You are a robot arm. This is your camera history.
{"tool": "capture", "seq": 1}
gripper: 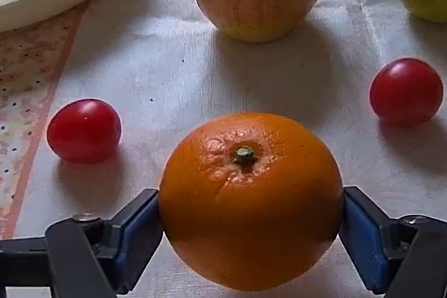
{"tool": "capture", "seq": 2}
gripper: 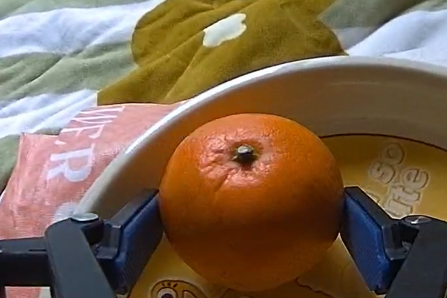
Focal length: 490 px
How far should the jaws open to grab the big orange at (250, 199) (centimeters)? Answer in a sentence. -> The breadth of the big orange at (250, 199) is about 5.2cm.
